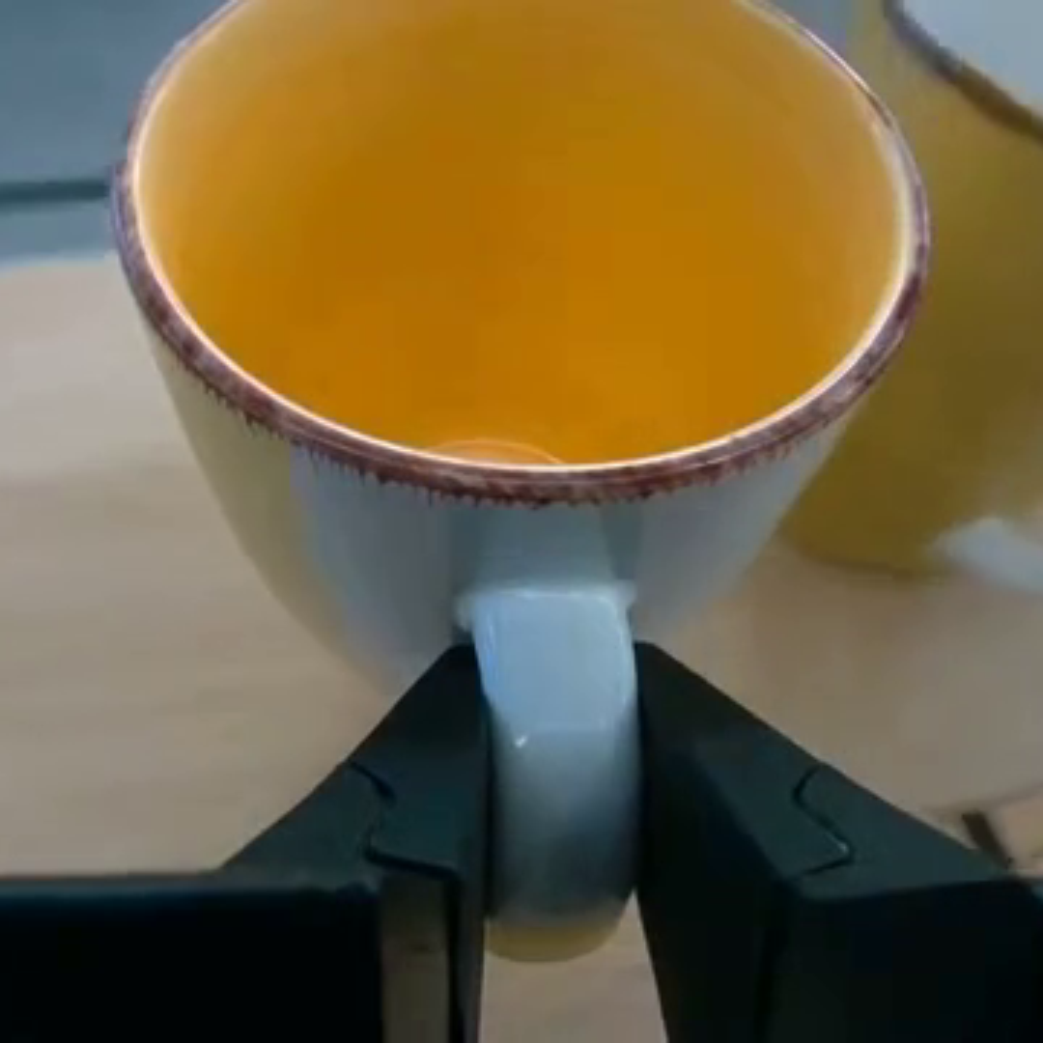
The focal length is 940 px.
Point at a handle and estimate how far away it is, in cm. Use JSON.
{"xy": [549, 633], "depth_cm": 8.8}
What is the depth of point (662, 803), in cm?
8.2
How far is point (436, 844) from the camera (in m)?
0.062
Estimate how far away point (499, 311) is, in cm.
14.9
